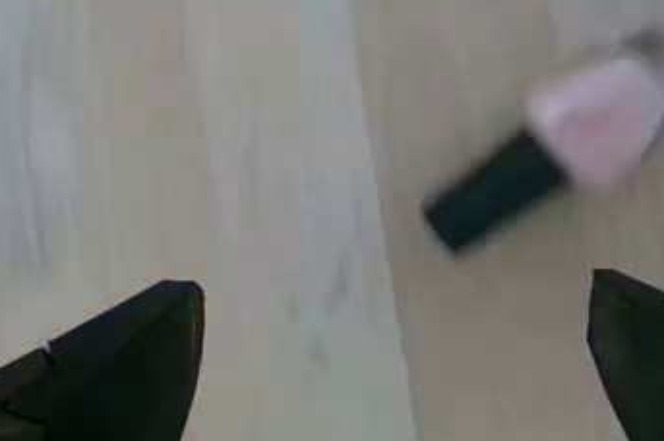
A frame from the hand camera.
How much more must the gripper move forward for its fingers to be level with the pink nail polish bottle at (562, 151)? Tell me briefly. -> Roughly 4.0 cm.
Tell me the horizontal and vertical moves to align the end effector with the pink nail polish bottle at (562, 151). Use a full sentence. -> Move 4.1 cm to the right and 1.3 cm up to align with the pink nail polish bottle at (562, 151).
